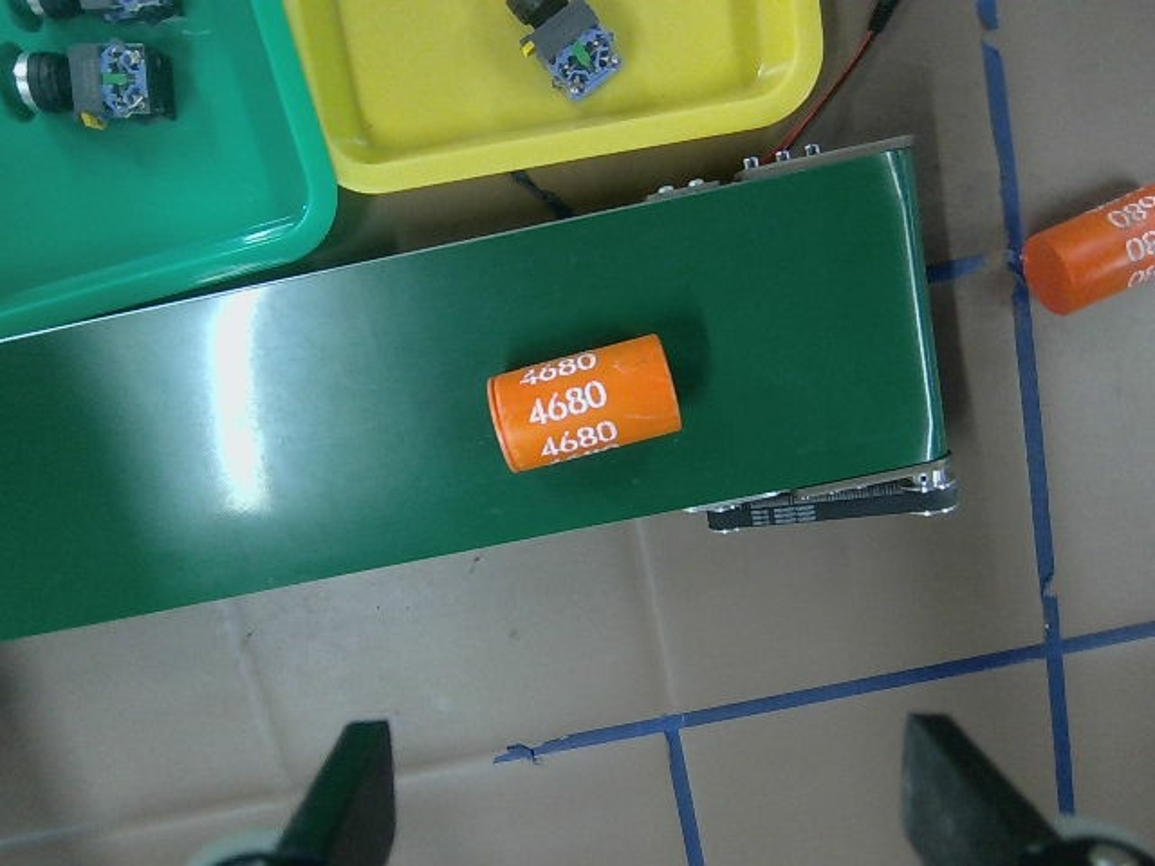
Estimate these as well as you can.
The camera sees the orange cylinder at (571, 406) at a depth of 36.0 centimetres.
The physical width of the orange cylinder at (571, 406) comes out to 4.3 centimetres.
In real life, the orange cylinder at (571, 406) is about 8.0 centimetres long.
